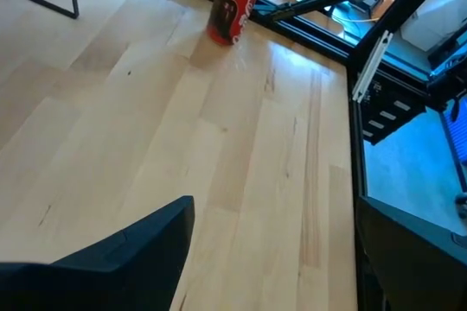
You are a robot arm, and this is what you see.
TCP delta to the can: left 2 inches / up 5 inches / forward 17 inches
